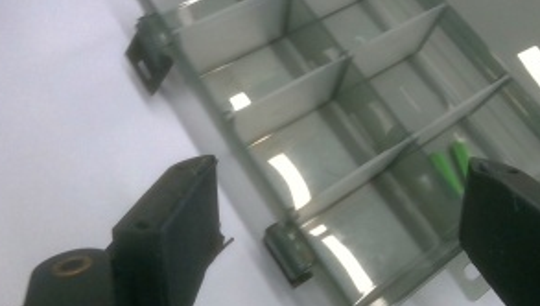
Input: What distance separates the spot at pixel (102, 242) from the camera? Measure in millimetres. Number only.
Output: 187
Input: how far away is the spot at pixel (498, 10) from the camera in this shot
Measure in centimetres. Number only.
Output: 24.8
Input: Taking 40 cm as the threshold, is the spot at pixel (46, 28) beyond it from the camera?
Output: no
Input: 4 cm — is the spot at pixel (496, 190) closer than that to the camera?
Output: no
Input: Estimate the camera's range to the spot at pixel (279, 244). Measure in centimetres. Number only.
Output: 16.2
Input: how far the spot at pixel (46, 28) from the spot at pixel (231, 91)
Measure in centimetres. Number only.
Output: 10.6
